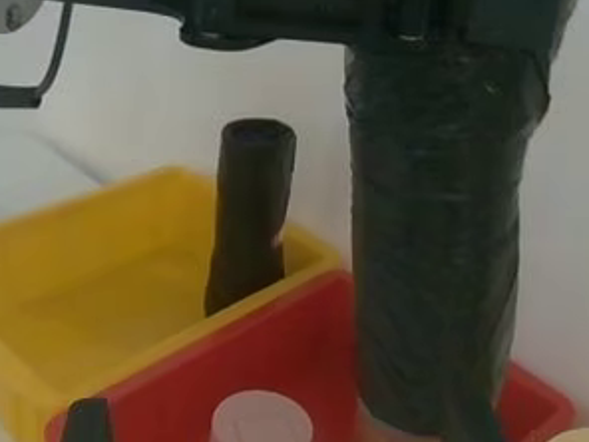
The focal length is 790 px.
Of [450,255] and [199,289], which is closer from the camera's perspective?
[450,255]

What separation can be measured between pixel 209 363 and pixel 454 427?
0.943ft

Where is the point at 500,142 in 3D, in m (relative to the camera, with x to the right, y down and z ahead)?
(0.047, -0.018, 0.183)

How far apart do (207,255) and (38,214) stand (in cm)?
14.0

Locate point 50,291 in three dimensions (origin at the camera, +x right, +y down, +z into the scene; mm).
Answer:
(-178, 52, 560)

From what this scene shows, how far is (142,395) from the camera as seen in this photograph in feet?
1.33

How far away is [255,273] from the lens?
50.0cm

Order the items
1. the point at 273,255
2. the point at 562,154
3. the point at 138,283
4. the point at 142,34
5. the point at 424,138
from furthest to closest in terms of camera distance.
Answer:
1. the point at 142,34
2. the point at 138,283
3. the point at 273,255
4. the point at 562,154
5. the point at 424,138

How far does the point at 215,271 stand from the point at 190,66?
0.18 meters

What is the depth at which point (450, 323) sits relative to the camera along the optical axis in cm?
20.3

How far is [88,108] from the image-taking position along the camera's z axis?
0.71 meters

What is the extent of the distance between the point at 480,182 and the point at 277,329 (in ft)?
1.02

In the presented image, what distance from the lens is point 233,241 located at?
488 millimetres

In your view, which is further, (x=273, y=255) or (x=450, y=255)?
(x=273, y=255)

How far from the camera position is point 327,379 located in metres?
0.52

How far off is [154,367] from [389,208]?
25.5 centimetres

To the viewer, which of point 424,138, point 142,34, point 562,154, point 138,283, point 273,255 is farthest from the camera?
point 142,34

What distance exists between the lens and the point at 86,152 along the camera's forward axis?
0.74 metres

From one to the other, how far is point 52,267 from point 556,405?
1.141 feet

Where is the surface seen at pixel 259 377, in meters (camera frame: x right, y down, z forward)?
(-0.022, 0.099, 0.488)

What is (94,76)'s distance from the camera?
0.69 metres

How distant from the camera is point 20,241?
0.53 metres

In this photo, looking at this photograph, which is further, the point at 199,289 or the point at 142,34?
the point at 142,34
